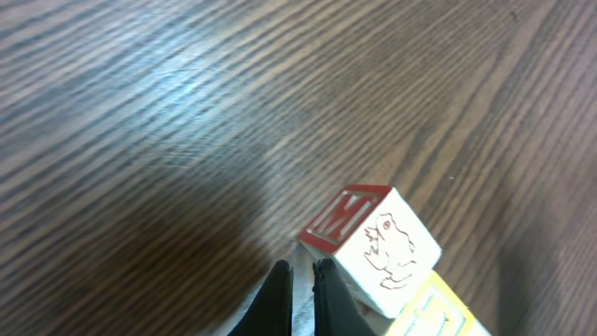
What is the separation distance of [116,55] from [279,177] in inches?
2.58

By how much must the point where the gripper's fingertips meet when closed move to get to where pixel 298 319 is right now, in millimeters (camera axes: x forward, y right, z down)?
(19, 1, 23)

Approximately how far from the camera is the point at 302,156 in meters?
0.12

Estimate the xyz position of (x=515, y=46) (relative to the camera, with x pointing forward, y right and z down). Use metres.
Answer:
(0.163, 0.117, -0.067)

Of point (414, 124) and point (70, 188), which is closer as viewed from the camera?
point (70, 188)

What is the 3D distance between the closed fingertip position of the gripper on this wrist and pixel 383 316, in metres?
0.03

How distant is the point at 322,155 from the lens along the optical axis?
0.12 m

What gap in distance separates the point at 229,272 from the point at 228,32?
84 millimetres

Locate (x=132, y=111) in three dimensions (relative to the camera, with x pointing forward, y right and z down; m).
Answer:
(0.095, -0.053, -0.018)

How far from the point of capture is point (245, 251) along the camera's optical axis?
0.351 ft

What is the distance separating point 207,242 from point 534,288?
0.582 feet

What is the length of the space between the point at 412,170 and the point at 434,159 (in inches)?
0.54

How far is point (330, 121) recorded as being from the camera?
121mm

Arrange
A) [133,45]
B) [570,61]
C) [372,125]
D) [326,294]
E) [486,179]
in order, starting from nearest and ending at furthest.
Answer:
[326,294] → [133,45] → [372,125] → [486,179] → [570,61]

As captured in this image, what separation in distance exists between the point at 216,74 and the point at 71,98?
44 millimetres

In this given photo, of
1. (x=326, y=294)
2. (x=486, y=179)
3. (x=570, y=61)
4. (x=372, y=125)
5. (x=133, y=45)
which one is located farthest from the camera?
(x=570, y=61)

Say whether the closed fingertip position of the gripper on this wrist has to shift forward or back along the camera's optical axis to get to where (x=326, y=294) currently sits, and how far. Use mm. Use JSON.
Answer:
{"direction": "back", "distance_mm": 24}

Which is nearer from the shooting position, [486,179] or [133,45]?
[133,45]

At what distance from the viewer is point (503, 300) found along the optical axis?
0.16 metres

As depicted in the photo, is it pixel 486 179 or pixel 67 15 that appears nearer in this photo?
pixel 67 15

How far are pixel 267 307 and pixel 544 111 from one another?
191mm

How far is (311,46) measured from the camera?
0.12 m

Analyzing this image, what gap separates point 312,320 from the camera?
0.380ft

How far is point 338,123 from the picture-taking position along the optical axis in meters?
0.12

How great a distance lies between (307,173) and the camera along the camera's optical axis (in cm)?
11.6

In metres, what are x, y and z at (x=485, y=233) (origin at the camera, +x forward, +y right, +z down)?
(0.152, 0.094, 0.033)

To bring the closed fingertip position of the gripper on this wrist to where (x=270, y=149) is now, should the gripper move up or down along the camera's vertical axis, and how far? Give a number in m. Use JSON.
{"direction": "up", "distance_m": 0.041}
